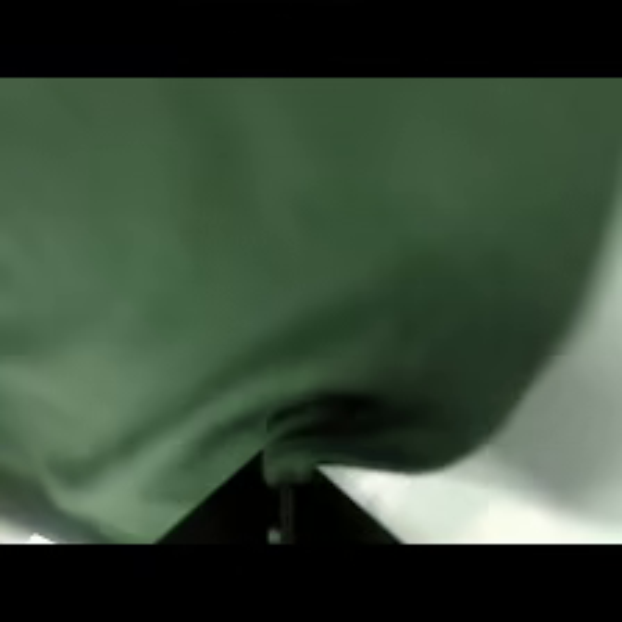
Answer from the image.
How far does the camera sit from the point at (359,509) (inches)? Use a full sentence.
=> The depth of the point at (359,509) is 5.9 inches.
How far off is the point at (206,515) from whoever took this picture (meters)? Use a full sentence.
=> The point at (206,515) lies at roughly 0.142 meters from the camera.
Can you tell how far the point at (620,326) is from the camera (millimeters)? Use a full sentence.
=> From the lens, the point at (620,326) is about 119 millimeters away.
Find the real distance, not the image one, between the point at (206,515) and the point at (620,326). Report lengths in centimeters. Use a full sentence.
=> The direct distance between the point at (206,515) and the point at (620,326) works out to 9.2 centimeters.
